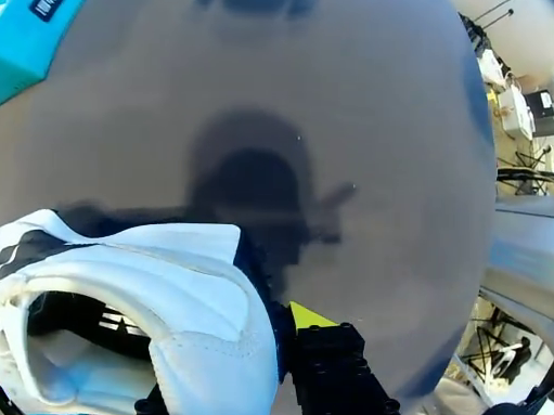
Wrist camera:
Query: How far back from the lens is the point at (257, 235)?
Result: 18.8 cm
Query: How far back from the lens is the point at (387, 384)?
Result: 21.8 cm
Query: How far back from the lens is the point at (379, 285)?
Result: 20.4 cm
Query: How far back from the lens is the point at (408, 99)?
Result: 19.6 cm
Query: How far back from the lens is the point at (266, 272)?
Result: 18.9 cm
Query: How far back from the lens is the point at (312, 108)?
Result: 18.6 cm
